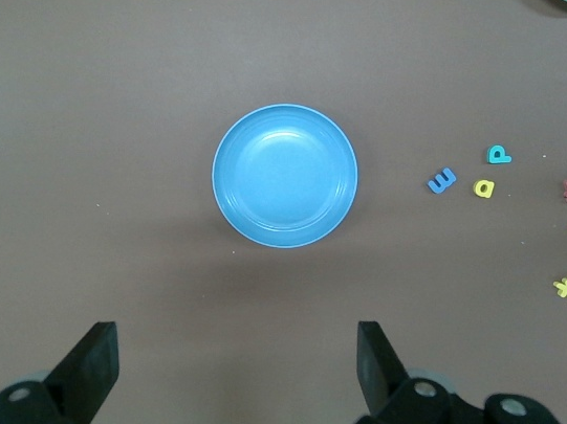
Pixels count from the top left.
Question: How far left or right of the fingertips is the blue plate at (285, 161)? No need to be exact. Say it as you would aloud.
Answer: right four centimetres

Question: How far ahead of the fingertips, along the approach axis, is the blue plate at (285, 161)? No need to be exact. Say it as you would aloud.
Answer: forty-one centimetres

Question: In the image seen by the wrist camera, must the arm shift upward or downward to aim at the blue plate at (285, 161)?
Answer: up

